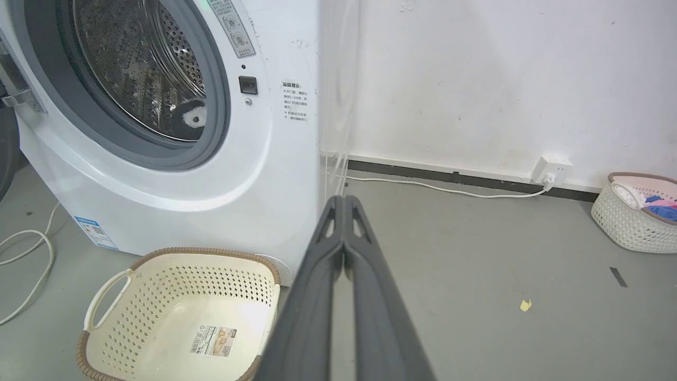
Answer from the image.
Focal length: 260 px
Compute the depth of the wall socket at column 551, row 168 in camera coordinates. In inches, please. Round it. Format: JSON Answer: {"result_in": 34}
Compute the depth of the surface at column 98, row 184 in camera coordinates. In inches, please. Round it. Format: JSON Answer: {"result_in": 20}
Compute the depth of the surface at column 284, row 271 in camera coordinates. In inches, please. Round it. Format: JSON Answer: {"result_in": 23}
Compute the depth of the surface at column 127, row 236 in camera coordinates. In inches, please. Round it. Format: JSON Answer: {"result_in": 24}
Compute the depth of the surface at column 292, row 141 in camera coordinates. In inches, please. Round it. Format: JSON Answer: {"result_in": 14}
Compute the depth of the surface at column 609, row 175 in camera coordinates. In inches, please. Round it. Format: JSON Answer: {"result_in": 34}
